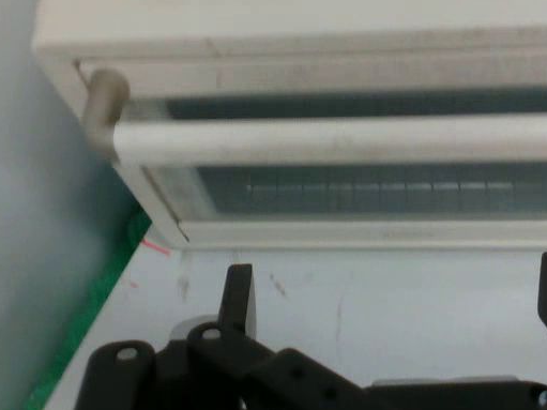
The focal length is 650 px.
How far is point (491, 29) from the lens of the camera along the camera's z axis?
32.5 centimetres

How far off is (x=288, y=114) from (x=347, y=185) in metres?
0.240

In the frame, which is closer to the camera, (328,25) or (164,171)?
(328,25)

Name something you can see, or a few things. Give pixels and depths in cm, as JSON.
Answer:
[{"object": "handle", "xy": [371, 140], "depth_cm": 32.9}]

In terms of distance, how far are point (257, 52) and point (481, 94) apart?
0.131 metres

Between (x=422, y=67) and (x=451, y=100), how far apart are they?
0.043m

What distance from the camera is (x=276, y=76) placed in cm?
36.3

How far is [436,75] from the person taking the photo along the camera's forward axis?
0.354 metres

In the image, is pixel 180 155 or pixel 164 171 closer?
pixel 180 155

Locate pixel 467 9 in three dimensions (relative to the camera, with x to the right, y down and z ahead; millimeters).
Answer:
(98, -100, 329)

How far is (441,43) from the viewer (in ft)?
1.095

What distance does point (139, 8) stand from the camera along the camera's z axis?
1.174 ft

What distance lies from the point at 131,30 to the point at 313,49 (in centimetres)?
9.9

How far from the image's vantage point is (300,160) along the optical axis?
0.345m

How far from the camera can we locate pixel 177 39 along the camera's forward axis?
1.140 feet

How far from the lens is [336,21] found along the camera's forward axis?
33.7cm

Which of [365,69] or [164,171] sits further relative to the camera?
[164,171]

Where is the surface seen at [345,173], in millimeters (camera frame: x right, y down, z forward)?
(71, -31, 639)
